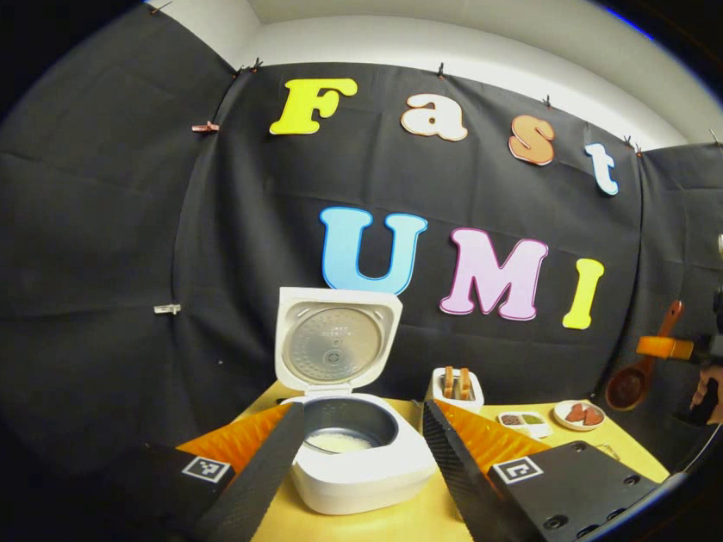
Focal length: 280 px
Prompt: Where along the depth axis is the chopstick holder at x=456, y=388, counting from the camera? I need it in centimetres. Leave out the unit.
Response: 56.5

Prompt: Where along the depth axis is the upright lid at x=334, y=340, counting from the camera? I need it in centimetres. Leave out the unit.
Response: 52.2

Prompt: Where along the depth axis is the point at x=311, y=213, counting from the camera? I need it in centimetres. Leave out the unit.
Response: 83.8

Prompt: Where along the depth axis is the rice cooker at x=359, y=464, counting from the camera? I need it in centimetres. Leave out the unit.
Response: 30.0

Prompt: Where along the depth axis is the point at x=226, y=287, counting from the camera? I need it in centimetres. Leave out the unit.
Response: 85.4

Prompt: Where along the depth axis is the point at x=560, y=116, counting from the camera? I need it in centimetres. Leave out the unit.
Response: 74.6

